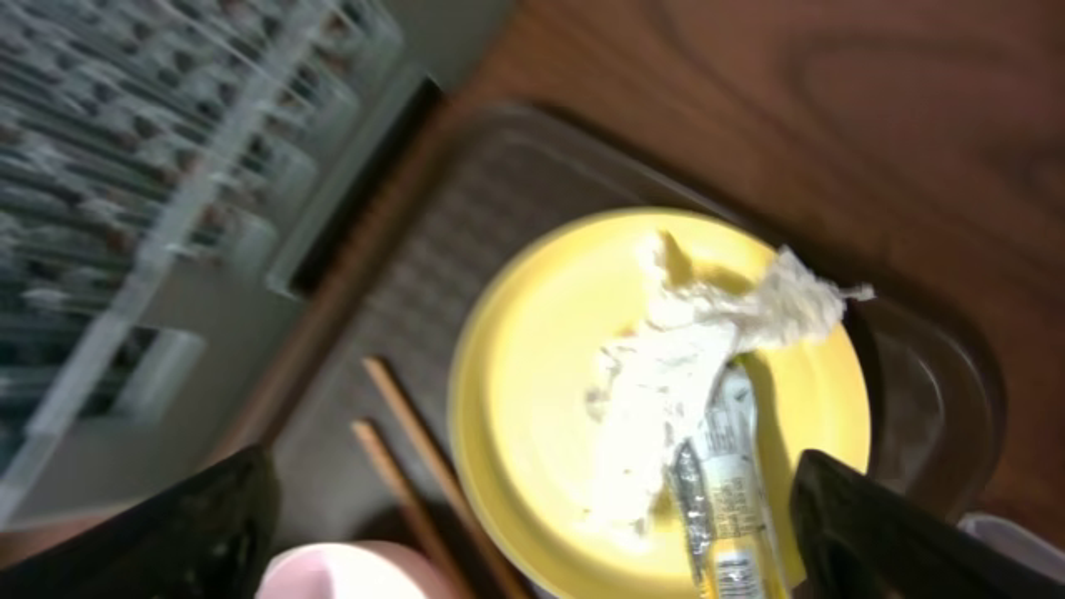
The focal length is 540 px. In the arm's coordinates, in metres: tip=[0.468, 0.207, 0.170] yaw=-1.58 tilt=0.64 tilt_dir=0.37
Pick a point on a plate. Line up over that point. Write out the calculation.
Plate: pixel (563, 298)
Where the gripper would land: (621, 429)
Error right in the image ≈ -0.030 m
Error up in the image ≈ 0.062 m
Image right, in the arm's axes = (cos(yaw), sin(yaw)) = (cos(-1.58), sin(-1.58)) = (-0.009, -1.000)
Image up, in the arm's axes = (-sin(yaw), cos(yaw)) = (1.000, -0.009)
Move = error right × image right + error up × image up = -0.030 × (-0.009, -1.000) + 0.062 × (1.000, -0.009) = (0.062, 0.029) m
New position = tip + move = (0.468, 0.207) + (0.062, 0.029) = (0.530, 0.236) m
Length of the move = √(0.062² + 0.029²) = 0.068 m
Lined up before moving (within 0.02 m)? 0.068 ≥ 0.02, so no
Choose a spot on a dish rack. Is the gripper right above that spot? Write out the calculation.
Dish rack: pixel (187, 105)
Where the gripper would land: (621, 429)
Error right in the image ≈ -0.283 m
Error up in the image ≈ 0.202 m
Image right, in the arm's axes = (cos(yaw), sin(yaw)) = (cos(-1.58), sin(-1.58)) = (-0.009, -1.000)
Image up, in the arm's axes = (-sin(yaw), cos(yaw)) = (1.000, -0.009)
Move = error right × image right + error up × image up = -0.283 × (-0.009, -1.000) + 0.202 × (1.000, -0.009) = (0.205, 0.281) m
New position = tip + move = (0.468, 0.207) + (0.205, 0.281) = (0.673, 0.488) m
Length of the move = √(0.205² + 0.281²) = 0.348 m
Lined up (within 0.02 m)? 0.348 ≥ 0.02, so no
